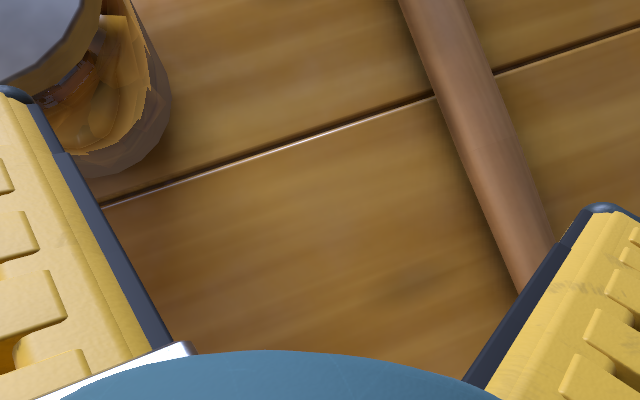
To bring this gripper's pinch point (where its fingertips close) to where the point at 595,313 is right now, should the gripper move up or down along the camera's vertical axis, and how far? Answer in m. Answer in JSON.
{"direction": "down", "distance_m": 0.017}

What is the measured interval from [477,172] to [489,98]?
0.116ft

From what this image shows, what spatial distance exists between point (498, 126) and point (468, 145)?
0.053ft

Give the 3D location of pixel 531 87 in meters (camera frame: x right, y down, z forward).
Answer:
(0.114, -0.061, 0.282)

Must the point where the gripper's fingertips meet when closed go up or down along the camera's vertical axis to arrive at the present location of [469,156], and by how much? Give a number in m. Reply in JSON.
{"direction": "up", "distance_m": 0.022}

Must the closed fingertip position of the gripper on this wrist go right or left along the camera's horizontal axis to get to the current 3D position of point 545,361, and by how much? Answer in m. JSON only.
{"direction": "right", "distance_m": 0.033}

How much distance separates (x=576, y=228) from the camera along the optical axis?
0.107 metres

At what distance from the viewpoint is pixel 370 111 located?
271 mm

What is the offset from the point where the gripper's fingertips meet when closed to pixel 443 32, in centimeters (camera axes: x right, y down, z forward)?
(6.1, -8.1, 13.2)

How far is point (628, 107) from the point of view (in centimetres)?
28.7

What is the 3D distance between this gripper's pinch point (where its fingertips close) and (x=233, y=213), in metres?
0.144

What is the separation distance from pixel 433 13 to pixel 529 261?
12.6 centimetres

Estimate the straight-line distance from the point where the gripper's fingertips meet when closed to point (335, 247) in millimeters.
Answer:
143

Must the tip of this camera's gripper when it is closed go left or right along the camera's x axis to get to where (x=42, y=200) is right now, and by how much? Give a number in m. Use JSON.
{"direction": "left", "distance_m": 0.040}

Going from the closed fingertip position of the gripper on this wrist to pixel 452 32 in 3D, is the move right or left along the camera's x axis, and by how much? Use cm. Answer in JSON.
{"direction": "right", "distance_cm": 6.5}

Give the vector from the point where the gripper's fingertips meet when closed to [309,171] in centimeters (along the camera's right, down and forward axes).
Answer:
(-0.4, -1.5, 14.5)

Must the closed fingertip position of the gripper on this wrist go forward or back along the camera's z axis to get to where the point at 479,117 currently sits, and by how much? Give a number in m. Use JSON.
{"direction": "forward", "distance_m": 0.129}

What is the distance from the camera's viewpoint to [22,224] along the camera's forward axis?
7.2 centimetres

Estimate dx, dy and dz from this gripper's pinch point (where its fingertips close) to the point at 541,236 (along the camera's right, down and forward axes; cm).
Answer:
(10.4, 1.6, 12.5)

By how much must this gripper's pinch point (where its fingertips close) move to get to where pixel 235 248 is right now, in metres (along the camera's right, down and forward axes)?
(-0.039, 0.023, 0.136)
